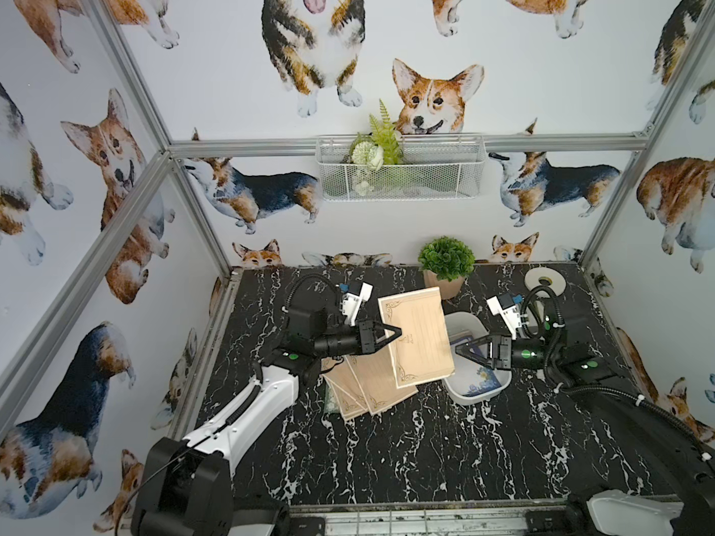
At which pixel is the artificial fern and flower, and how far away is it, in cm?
(371, 151), 83.1 cm
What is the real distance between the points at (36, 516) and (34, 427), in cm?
13.9
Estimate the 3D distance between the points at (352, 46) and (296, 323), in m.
0.599
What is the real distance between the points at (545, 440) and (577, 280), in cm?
56.4
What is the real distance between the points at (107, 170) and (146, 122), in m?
0.190
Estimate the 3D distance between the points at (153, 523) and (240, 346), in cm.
65.5
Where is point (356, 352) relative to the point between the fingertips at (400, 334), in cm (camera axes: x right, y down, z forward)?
-8.5, 2.7, -5.6
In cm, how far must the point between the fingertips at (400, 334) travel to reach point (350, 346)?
11.7
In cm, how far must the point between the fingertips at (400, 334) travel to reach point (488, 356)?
18.0
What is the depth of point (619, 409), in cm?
53.7
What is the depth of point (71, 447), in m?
0.648
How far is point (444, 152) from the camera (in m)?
0.939
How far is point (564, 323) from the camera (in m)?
0.620
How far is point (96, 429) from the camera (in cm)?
70.3
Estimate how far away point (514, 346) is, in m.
0.692
